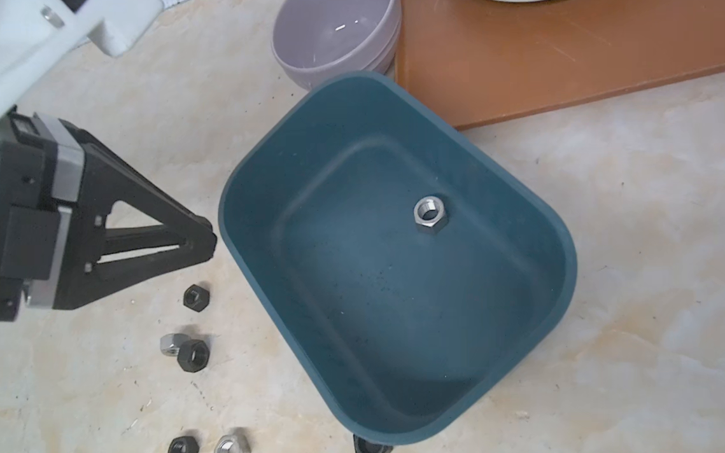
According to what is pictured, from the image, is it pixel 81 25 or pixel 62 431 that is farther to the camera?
pixel 62 431

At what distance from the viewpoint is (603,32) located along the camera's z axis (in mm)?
340

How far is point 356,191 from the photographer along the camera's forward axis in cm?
36.2

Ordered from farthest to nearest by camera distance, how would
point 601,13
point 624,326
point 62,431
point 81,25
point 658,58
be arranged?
point 62,431 → point 601,13 → point 658,58 → point 624,326 → point 81,25

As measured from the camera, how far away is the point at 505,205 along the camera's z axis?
0.267 metres

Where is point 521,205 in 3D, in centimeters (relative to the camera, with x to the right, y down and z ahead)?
(9.1, -0.9, 24.9)

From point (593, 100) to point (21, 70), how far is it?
1.087ft

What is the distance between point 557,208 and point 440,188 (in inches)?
3.30

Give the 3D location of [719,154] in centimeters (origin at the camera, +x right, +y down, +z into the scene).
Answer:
(22.3, -4.0, 27.7)

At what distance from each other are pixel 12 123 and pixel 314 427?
23.5 cm

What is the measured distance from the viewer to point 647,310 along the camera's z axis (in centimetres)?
25.4

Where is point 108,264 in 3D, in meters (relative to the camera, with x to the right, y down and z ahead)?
(-0.114, 0.017, 0.190)

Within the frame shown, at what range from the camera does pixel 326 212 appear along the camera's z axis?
364 mm

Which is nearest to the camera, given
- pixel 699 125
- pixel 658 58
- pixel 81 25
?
pixel 81 25

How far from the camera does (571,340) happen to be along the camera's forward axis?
10.24 inches

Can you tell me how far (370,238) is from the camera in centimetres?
33.8

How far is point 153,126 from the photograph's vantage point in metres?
0.506

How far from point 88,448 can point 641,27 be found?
1.788 feet

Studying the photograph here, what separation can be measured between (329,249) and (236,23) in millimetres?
319

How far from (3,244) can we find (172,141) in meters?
0.355

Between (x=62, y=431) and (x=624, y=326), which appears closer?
(x=624, y=326)

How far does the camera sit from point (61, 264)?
17.1 cm

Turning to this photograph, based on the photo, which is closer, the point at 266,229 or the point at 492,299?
the point at 492,299
